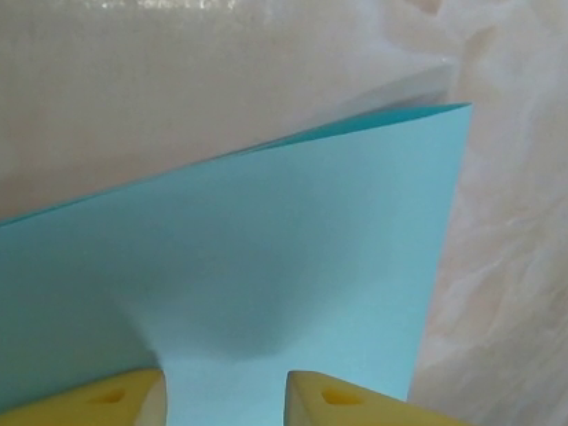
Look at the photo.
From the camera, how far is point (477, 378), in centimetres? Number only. 17.9
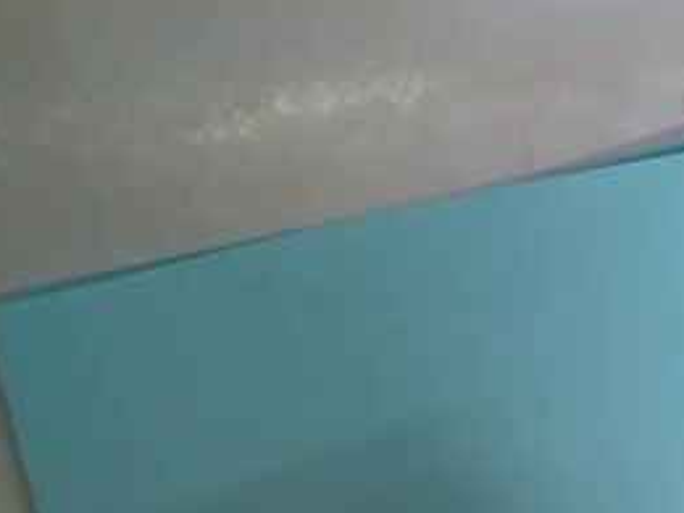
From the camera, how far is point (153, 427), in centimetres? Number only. 7.3
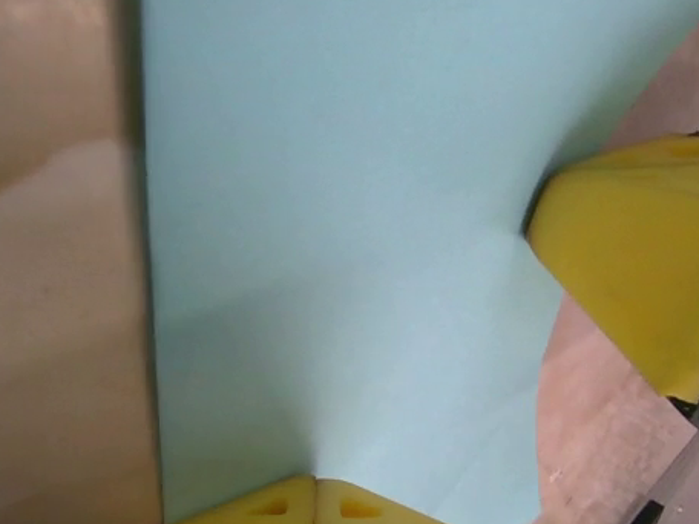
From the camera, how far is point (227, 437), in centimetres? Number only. 7.4
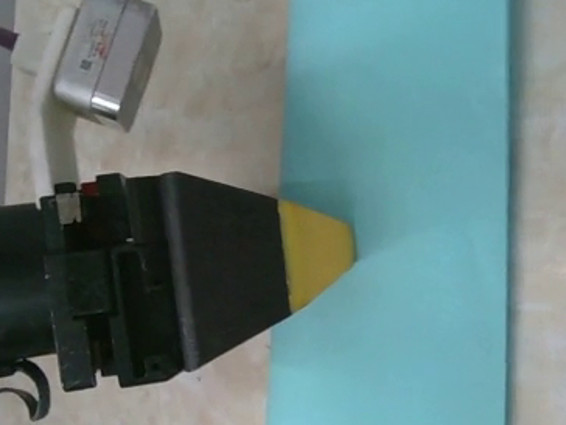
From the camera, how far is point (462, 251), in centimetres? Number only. 21.0
